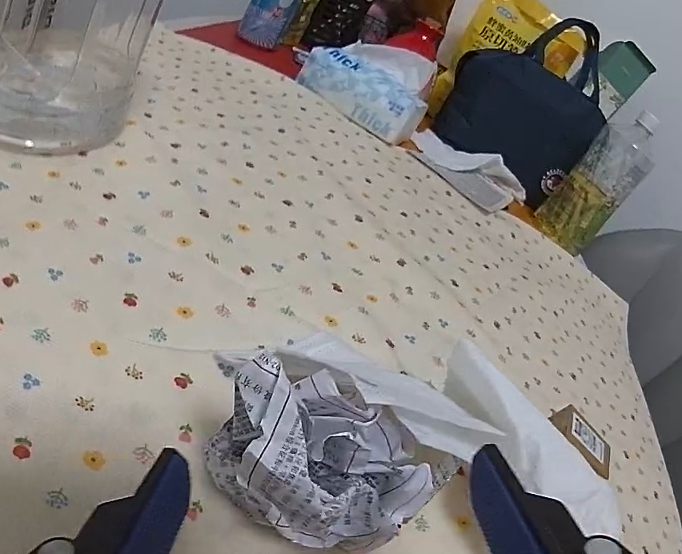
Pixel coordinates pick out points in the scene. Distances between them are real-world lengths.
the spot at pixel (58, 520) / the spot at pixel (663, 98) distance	45.7 inches
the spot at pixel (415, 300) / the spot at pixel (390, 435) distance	7.1 inches
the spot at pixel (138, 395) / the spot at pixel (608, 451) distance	10.6 inches
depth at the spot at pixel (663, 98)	33.1 inches
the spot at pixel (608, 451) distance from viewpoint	10.3 inches
